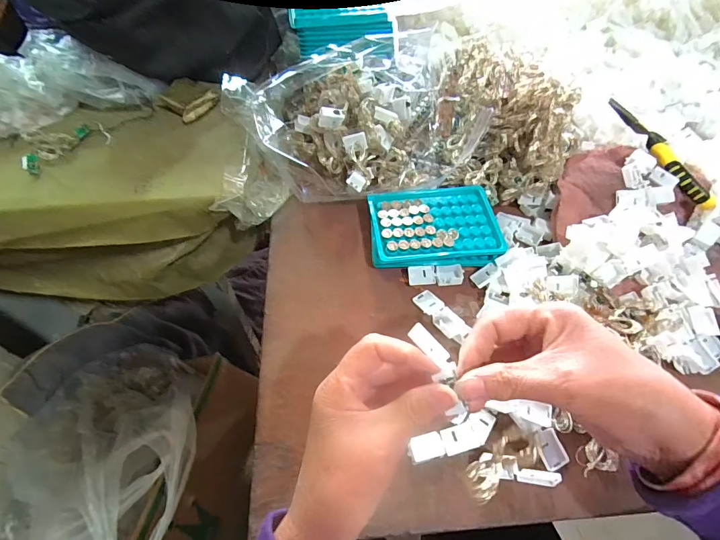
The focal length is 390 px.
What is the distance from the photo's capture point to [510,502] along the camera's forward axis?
29.3 centimetres

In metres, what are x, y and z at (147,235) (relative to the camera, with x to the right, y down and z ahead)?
(-0.248, -0.040, 0.457)

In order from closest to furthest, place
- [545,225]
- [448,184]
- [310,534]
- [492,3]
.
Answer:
[310,534]
[545,225]
[448,184]
[492,3]

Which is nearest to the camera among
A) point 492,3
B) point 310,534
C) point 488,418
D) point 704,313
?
point 310,534

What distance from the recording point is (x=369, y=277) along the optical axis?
41.4 cm

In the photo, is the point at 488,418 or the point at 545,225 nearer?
the point at 488,418

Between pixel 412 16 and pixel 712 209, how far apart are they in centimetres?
51.2

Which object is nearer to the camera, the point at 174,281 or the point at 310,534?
the point at 310,534

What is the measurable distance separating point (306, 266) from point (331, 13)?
0.351 m

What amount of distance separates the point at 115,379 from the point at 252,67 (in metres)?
0.543

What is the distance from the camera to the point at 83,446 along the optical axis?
1.692ft

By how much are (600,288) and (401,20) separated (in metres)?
0.538

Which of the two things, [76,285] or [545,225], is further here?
[76,285]

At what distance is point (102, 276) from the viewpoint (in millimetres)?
549

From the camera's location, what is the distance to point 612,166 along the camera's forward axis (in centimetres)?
43.9

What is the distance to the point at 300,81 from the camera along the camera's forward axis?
1.693 feet

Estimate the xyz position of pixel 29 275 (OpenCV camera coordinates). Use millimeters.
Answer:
(-473, 7, 562)

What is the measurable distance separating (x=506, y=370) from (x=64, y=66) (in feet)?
1.956

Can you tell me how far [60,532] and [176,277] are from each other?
1.034ft

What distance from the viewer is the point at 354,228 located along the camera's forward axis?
45.2 cm

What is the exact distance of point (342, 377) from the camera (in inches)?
8.92

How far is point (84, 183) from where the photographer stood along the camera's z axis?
0.455m

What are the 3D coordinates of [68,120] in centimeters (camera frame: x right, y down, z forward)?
(-38.2, -19.6, 51.5)
